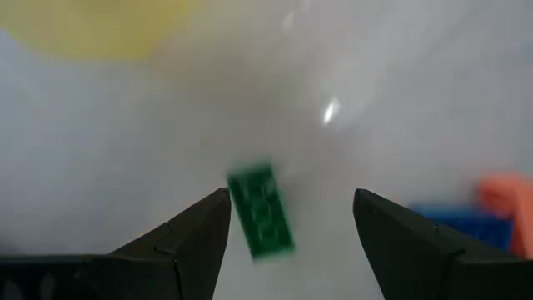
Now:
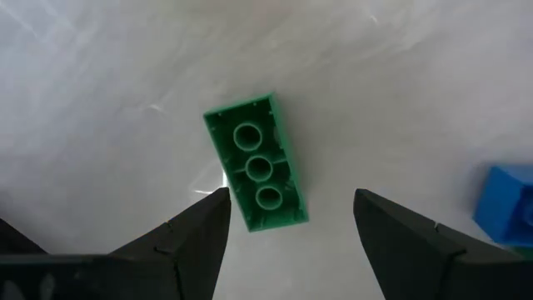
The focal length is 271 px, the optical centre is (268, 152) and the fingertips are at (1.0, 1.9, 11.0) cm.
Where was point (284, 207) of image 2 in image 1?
[278, 242]
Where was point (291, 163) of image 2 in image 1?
[284, 209]
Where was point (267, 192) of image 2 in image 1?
[266, 230]
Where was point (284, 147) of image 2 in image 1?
[280, 199]
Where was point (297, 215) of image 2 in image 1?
[288, 247]
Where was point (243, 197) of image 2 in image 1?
[248, 234]
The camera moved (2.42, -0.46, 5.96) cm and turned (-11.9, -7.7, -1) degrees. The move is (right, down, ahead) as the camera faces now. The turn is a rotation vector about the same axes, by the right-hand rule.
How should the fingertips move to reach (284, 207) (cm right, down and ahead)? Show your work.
Same point in image 1: (278, 242)
Lens distortion: small
Corrected for the turn = (278, 242) rotated by (11.9, 7.7, 1) degrees = (313, 184)
Disparity in x = 313 - 284 = 29 px
Pixels from centre = 313 - 268 = 45 px
Depth = (focal length * move right - pixels from centre * move ahead) / disparity = (271 * 2.42 - 45 * 5.96) / 29 = (655.82 - 268.2) / 29 = 387.62 / 29 = 13.4 cm
Right of the camera = (x - centre x) * depth / focal length = (284 - 268) * 13.4 / 271 = 0.8 cm
Down from the camera = (y - centre y) * depth / focal length = (207 - 152) * 13.4 / 271 = 2.7 cm
Offset = (right, down, depth) - fingertips = (0.8, 2.7, 13.4) - (1.0, 1.9, 11.0) = (-0.2, 0.8, 2.4) cm
Between the fingers? no
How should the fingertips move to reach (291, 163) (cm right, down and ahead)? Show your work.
Same point in image 1: (284, 209)
Lens distortion: small
Corrected for the turn = (284, 209) rotated by (11.9, 7.7, 1) degrees = (320, 153)
Disparity in x = 320 - 291 = 29 px
Pixels from centre = 320 - 268 = 52 px
Depth = (focal length * move right - pixels from centre * move ahead) / disparity = (271 * 2.42 - 52 * 5.96) / 29 = (655.82 - 309.92) / 29 = 345.9 / 29 = 11.9 cm
Right of the camera = (x - centre x) * depth / focal length = (291 - 268) * 11.9 / 271 = 1.0 cm
Down from the camera = (y - centre y) * depth / focal length = (163 - 152) * 11.9 / 271 = 0.5 cm
Offset = (right, down, depth) - fingertips = (1.0, 0.5, 11.9) - (1.0, 1.9, 11.0) = (0.0, -1.4, 0.9) cm
Between the fingers? maybe
